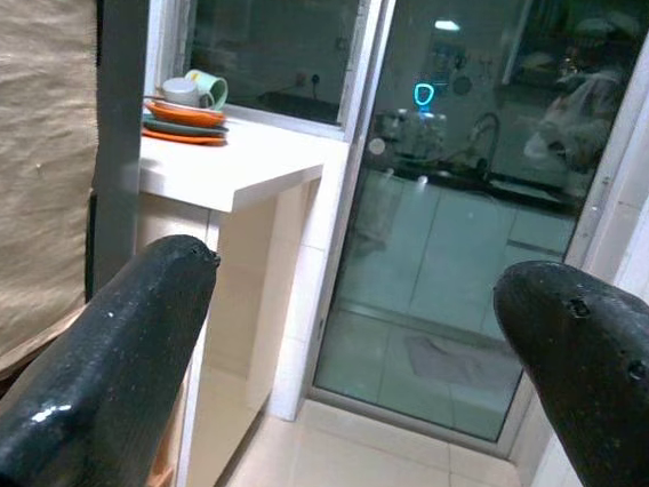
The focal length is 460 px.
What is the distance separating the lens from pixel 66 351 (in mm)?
61

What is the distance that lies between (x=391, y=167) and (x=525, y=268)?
1.120 m

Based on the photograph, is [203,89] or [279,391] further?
[279,391]

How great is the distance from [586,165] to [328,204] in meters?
0.616

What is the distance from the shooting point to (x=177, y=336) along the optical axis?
0.082 m

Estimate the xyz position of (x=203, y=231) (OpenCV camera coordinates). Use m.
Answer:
(-0.179, -0.018, 0.686)

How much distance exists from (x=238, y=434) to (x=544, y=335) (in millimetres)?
1086

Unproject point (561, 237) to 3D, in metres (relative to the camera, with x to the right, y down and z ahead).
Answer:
(0.588, -0.016, 1.145)

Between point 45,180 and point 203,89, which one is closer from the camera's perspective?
point 45,180

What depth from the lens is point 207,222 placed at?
681 millimetres

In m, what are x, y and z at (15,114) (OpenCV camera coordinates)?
(-0.240, -0.100, 0.354)

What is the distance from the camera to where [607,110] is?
3.435 ft

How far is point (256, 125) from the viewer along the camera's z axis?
1.138 metres

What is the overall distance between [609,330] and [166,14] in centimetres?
123.1

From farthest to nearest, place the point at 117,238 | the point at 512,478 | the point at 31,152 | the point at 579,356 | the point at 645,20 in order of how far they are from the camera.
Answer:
the point at 512,478 → the point at 645,20 → the point at 117,238 → the point at 31,152 → the point at 579,356

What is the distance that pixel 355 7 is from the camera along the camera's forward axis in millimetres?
1047

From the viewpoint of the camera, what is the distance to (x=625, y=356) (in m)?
0.066

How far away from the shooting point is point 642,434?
2.52 inches

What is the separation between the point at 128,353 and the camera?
64 millimetres

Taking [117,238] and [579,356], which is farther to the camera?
[117,238]

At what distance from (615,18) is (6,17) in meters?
1.147

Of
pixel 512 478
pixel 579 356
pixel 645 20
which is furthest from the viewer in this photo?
pixel 512 478

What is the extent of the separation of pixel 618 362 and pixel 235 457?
47.83 inches
